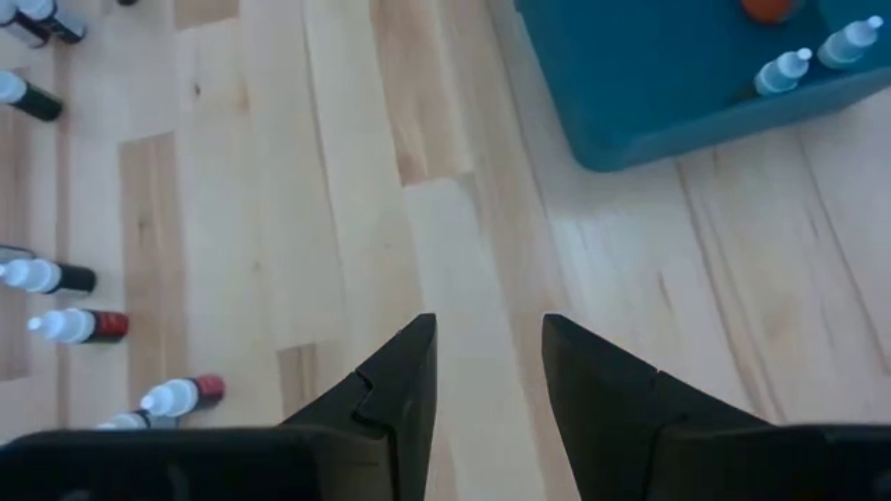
If you counted objects on each side of the photo's vertical midline, which side's count, left or right, would leave out the small bottle near [177, 397]?
1: left 2: right
Answer:
2
To tow the small bottle near [177, 397] over to the tiny bottle near [22, 95], which way should the robot drag it, right or left?
1: left 2: right
Answer:
1
Camera's-eye view: which sideways move, left or right, would risk hitting the tiny bottle near [22, 95]?
1: right 2: left
Answer:
2
